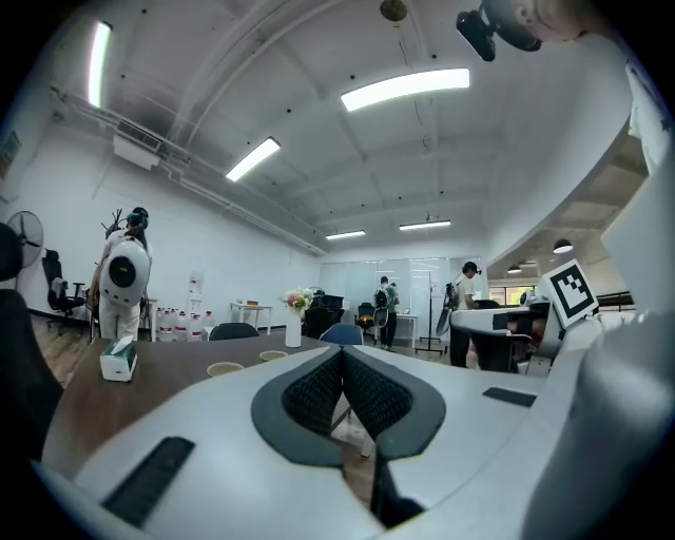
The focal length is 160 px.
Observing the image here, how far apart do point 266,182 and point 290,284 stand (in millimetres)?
2853

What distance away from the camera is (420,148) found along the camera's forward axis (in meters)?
2.312

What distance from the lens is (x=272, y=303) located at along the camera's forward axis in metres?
3.966

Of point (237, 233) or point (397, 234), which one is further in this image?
point (397, 234)

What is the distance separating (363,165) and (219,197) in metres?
2.857

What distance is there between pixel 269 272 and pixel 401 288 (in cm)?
371.2

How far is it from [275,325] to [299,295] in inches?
144.25

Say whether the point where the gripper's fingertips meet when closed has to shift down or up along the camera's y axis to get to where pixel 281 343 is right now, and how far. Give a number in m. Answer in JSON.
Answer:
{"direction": "down", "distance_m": 0.397}

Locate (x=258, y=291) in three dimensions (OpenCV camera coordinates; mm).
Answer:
(-1948, 566, 3656)

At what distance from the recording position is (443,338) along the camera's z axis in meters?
3.499

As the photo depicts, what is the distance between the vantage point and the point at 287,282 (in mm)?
4539

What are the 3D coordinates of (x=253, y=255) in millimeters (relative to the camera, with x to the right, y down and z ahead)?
(-2079, -317, 3641)

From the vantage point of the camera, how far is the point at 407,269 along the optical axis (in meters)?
4.504

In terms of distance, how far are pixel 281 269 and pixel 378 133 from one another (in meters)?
3.939

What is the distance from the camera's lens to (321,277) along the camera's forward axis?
5.814 metres

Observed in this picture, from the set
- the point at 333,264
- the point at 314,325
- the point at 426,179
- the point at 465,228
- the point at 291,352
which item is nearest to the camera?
the point at 291,352

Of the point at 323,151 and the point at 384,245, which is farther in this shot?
the point at 384,245

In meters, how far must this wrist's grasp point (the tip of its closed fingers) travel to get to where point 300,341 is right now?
0.874

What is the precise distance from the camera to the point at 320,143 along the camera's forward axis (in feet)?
7.898

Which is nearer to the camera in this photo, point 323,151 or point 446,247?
point 323,151

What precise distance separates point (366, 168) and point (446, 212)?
2.754m

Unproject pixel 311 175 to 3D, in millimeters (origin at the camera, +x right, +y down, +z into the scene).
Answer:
(-597, -2089, 3250)

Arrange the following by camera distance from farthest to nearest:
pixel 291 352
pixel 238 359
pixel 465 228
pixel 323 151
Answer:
1. pixel 465 228
2. pixel 323 151
3. pixel 291 352
4. pixel 238 359

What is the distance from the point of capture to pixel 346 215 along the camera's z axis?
457.9 centimetres

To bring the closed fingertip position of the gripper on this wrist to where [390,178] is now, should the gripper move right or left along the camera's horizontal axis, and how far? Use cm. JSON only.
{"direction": "right", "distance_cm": 116.7}

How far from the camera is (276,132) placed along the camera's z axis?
208.9 centimetres

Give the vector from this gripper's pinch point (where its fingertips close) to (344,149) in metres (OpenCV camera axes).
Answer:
(0.102, -2.248, 2.413)
